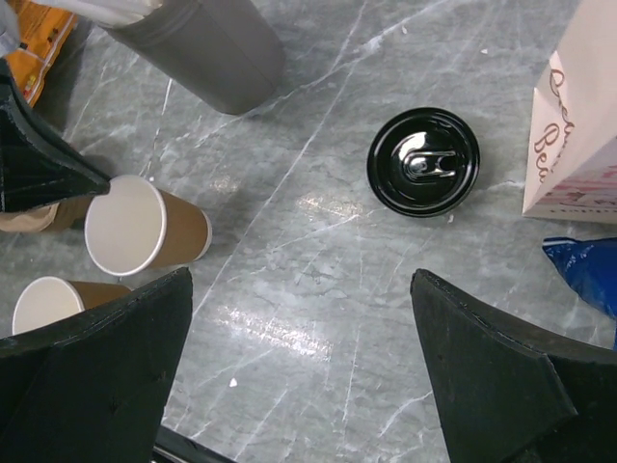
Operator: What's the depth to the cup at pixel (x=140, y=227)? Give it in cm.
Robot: Roughly 32.7 cm.
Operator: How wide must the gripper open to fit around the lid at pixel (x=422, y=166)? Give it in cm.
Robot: Something like 8.9 cm.
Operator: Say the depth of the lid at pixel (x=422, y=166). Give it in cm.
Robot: Roughly 32.3 cm.
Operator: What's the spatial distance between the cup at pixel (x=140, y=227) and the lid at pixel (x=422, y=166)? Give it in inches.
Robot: Roughly 9.8 in in a straight line.
